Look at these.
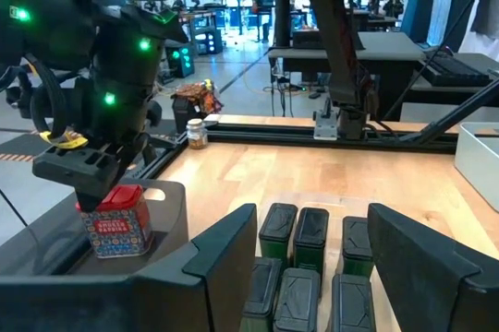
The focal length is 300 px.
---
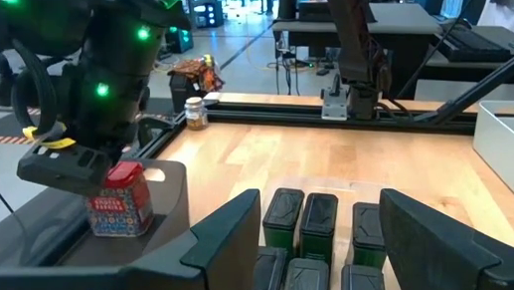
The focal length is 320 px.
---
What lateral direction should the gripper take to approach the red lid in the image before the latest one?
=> Left
